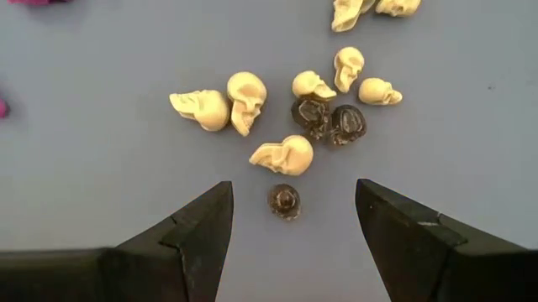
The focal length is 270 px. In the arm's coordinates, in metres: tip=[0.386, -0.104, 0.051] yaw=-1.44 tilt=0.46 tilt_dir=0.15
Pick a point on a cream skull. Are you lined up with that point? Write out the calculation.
Cream skull: pixel (247, 91)
Going straight down, the gripper lands at: (288, 191)
Offset right in the picture ≈ -0.021 m
Offset up in the picture ≈ 0.053 m
Picture right, in the arm's axes = (cos(yaw), sin(yaw)) = (cos(-1.44), sin(-1.44)) = (0.130, -0.991)
Picture up, in the arm's axes = (-sin(yaw), cos(yaw)) = (0.991, 0.130)
Move = offset right * picture right + offset up * picture up = -0.021 * (0.130, -0.991) + 0.053 * (0.991, 0.130) = (0.050, 0.028) m
Target = tip + move = (0.386, -0.104) + (0.050, 0.028) = (0.436, -0.076) m
Length of the move = sqrt(0.050^2 + 0.028^2) = 0.057 m
Lined up (within 0.02 m)? 0.057 >= 0.02, so no
